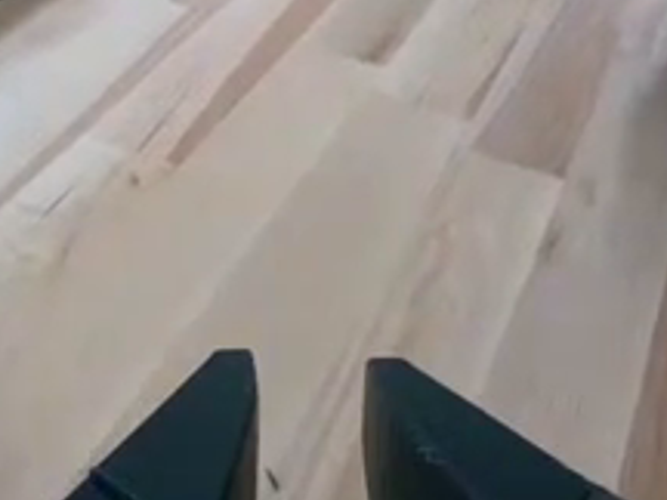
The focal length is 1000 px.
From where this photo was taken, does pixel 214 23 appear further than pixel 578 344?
Yes

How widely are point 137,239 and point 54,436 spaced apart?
0.09 m

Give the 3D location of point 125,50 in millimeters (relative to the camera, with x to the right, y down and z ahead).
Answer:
(-95, -90, 445)

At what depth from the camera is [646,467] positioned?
29.9 cm

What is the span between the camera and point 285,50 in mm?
460

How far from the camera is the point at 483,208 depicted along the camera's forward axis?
1.261ft

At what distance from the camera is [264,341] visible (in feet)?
1.04

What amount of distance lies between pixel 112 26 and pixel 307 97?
105 millimetres

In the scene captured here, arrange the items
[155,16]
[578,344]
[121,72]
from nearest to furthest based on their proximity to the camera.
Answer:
1. [578,344]
2. [121,72]
3. [155,16]

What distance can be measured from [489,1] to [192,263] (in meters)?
0.25

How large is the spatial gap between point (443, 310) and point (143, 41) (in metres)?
0.20

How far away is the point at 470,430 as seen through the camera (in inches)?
3.43

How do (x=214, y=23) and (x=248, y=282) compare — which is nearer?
(x=248, y=282)

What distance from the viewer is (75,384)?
0.966 feet

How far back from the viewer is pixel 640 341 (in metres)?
0.34

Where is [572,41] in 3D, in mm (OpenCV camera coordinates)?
(113, -100, 494)

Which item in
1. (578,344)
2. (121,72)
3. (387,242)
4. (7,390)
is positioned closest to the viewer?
(7,390)

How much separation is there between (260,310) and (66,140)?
0.12 meters

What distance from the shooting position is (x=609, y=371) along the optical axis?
1.069 feet

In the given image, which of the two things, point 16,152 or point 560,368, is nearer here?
point 560,368

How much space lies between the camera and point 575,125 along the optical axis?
436 millimetres

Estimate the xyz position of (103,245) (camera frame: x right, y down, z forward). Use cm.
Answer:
(-8.1, -0.2, 34.4)
